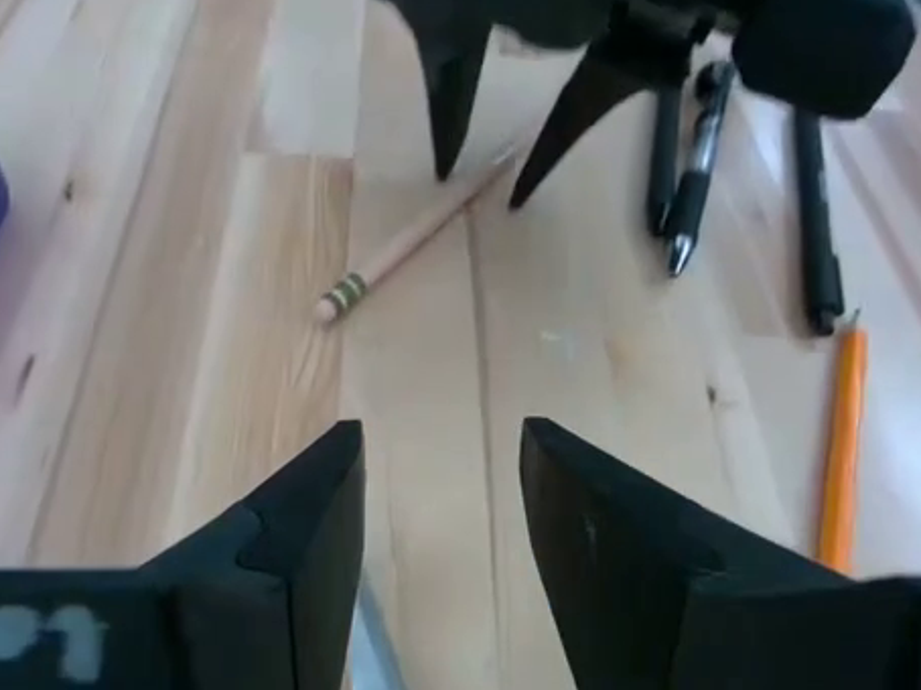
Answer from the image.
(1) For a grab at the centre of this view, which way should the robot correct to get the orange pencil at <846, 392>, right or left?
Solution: Right
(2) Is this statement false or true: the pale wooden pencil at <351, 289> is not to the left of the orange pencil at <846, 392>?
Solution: False
